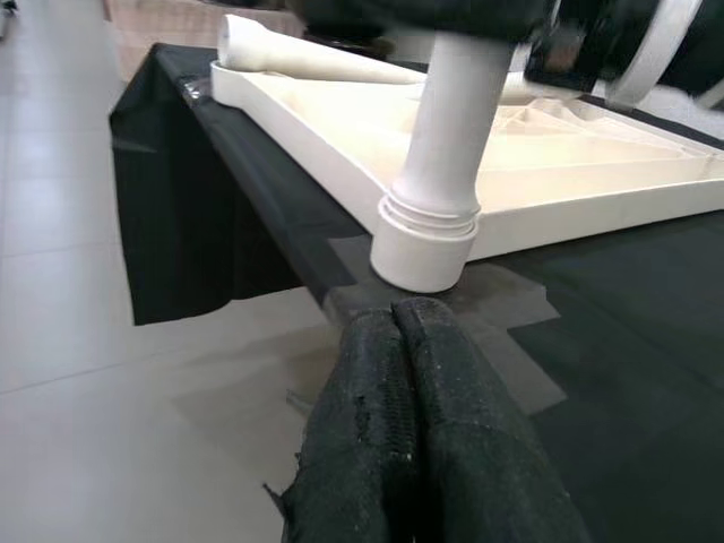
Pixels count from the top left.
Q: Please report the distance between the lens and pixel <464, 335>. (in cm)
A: 7.9 cm
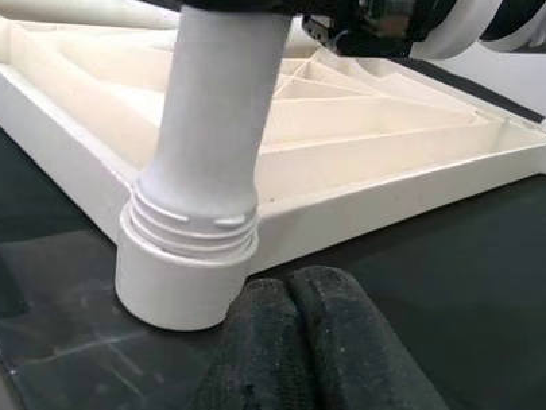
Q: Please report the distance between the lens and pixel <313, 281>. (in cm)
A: 8.5 cm
